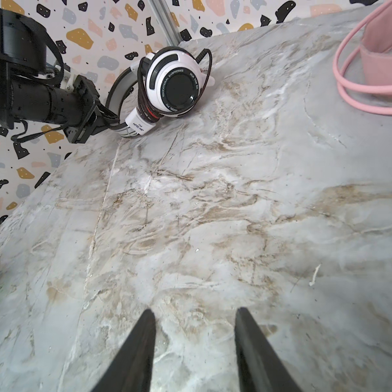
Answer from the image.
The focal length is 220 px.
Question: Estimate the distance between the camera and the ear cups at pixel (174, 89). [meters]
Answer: 0.348 metres

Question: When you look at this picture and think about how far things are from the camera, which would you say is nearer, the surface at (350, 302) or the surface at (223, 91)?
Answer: the surface at (350, 302)

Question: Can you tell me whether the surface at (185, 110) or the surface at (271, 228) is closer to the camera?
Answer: the surface at (271, 228)

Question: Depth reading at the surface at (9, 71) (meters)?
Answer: 0.288 metres

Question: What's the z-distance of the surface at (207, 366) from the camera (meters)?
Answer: 0.171 metres

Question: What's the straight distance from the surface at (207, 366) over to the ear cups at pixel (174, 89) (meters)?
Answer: 0.336 metres

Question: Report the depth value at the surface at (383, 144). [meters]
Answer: 0.206 metres

